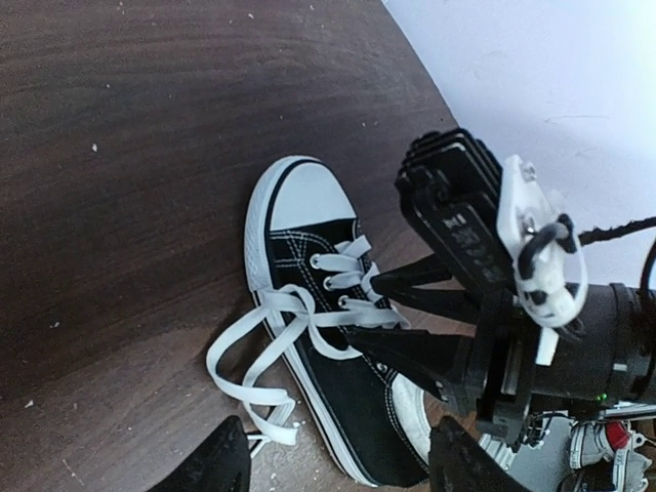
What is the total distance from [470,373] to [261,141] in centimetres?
22.8

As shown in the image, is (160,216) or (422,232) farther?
(160,216)

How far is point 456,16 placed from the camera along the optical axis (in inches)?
18.99

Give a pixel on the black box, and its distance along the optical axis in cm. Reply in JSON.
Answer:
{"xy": [458, 220], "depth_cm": 9.2}

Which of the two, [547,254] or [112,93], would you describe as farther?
[112,93]

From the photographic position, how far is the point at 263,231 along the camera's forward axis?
0.213 metres

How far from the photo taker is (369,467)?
0.209m

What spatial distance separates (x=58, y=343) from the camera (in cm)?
14.2

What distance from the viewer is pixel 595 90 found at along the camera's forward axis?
394mm

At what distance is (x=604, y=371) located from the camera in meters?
0.111

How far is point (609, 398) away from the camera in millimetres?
111

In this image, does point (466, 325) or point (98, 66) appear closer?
point (98, 66)

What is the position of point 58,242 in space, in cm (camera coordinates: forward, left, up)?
(15.5, 16.0, 0.8)

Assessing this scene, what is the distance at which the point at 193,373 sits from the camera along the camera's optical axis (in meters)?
0.188

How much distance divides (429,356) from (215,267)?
145mm

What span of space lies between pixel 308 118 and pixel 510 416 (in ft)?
0.942

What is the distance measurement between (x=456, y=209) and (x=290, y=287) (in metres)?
0.132

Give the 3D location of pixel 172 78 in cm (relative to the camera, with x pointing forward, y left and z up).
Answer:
(22.5, 12.8, 13.9)
